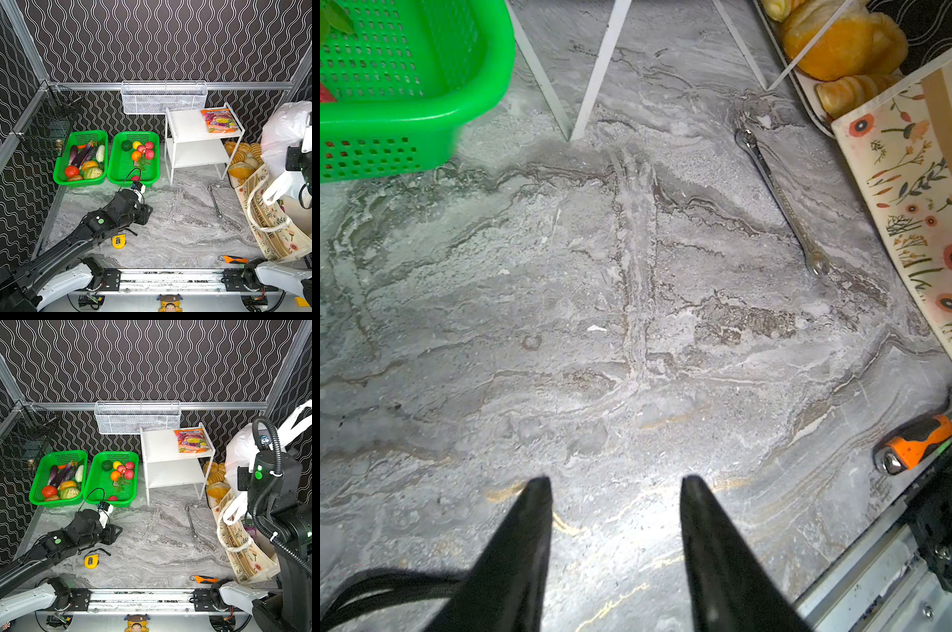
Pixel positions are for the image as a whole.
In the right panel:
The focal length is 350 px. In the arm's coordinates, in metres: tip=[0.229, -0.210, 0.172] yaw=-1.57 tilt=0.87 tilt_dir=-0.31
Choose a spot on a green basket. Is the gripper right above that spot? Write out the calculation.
Green basket: pixel (369, 122)
Spot straight below the gripper: (532, 461)
Error right in the picture ≈ -0.099 m
Error up in the picture ≈ 0.145 m
Picture right, in the arm's axes = (cos(yaw), sin(yaw)) = (cos(-1.57), sin(-1.57)) = (0.001, -1.000)
Picture up, in the arm's axes = (-sin(yaw), cos(yaw)) = (1.000, 0.001)
Move = error right * picture right + error up * picture up = -0.099 * (0.001, -1.000) + 0.145 * (1.000, 0.001) = (0.145, 0.099) m
Target = tip + move = (0.229, -0.210) + (0.145, 0.099) = (0.374, -0.111) m
Length of the move = sqrt(0.145^2 + 0.099^2) = 0.176 m
Lined up (within 0.02 m)? 0.176 >= 0.02, so no
